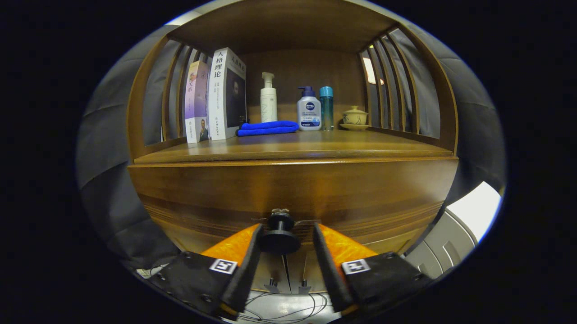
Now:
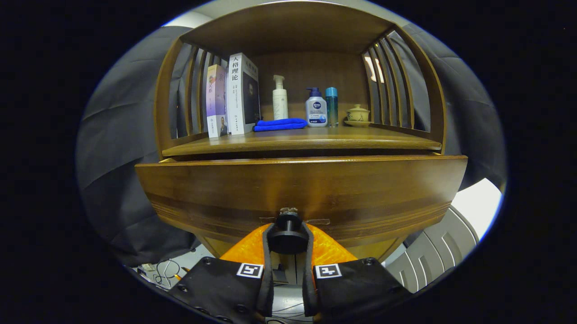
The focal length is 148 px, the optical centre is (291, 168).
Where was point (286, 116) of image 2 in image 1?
[274, 118]
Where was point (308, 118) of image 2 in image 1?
[300, 120]
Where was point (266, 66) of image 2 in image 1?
[255, 64]
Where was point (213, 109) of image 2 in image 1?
[192, 110]
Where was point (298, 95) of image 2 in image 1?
[289, 94]
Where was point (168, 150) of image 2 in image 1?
[140, 158]
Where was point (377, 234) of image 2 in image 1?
moved
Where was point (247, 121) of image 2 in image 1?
[229, 124]
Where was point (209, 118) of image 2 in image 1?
[187, 120]
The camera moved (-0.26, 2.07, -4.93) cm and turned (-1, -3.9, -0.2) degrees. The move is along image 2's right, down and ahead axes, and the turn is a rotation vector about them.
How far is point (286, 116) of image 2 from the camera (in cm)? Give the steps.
Match in image 1: (274, 118)
Lens distortion: too large to triangulate
Estimated depth: about 41.6 cm
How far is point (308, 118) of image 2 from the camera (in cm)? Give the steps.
Match in image 1: (300, 120)
Lens distortion: too large to triangulate
Estimated depth: about 40.2 cm
